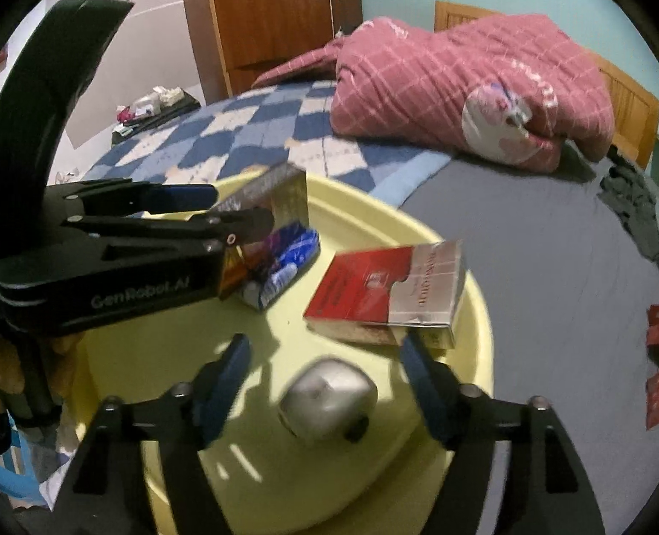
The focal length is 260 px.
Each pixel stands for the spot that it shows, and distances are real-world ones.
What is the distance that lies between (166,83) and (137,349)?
1.713 m

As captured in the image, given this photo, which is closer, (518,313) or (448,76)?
(518,313)

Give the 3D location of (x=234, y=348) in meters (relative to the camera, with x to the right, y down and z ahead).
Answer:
(-0.038, 0.032, 0.097)

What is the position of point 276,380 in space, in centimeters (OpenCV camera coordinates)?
(-3.2, 6.7, 14.4)

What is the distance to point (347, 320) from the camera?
0.446 ft

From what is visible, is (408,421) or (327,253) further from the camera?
(327,253)

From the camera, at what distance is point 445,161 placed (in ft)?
0.961

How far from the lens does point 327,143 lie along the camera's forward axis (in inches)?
13.42

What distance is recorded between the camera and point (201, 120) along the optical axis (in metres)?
0.461

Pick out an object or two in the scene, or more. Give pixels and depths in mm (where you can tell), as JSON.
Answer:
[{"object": "pink checked quilt", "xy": [469, 79], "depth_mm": 213}, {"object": "yellow basin", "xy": [477, 311], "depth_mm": 131}, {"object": "dark brown box", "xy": [282, 190], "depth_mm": 157}, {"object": "silver rounded case", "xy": [329, 399]}, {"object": "blue packet", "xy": [292, 254], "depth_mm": 185}]

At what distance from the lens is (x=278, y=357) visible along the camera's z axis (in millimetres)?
154

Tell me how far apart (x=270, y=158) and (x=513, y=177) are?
33.0cm

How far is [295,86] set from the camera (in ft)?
1.945

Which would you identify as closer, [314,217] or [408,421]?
[408,421]

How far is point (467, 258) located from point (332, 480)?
187mm

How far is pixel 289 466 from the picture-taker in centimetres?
11.0

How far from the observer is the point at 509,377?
0.424ft

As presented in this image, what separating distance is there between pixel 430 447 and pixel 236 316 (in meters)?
0.144
